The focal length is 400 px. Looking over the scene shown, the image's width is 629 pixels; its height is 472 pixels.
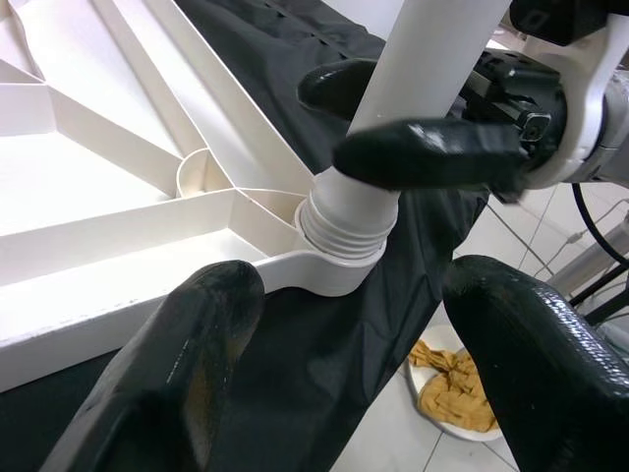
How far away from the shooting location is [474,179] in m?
0.155

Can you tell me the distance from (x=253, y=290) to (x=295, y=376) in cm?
14.6

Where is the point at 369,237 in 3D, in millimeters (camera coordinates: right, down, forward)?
(26, 1, 208)

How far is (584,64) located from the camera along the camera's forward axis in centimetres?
16.4

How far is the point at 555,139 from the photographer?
179 millimetres

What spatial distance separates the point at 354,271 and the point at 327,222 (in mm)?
35

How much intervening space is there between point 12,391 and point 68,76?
0.238m

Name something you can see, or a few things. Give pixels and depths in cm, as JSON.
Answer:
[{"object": "yellow rag", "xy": [447, 383], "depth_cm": 94.0}]

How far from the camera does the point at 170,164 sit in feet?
0.752

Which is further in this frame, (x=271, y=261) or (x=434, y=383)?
(x=434, y=383)

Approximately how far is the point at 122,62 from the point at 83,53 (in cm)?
3.0

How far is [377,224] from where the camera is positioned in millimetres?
204

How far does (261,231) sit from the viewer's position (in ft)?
0.725

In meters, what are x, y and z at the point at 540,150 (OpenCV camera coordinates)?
(0.101, -0.038, 0.181)

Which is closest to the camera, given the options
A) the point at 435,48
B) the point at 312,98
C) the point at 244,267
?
the point at 244,267

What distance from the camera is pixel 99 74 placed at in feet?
1.016

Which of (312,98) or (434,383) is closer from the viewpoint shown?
(312,98)

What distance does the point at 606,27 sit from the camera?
157 mm
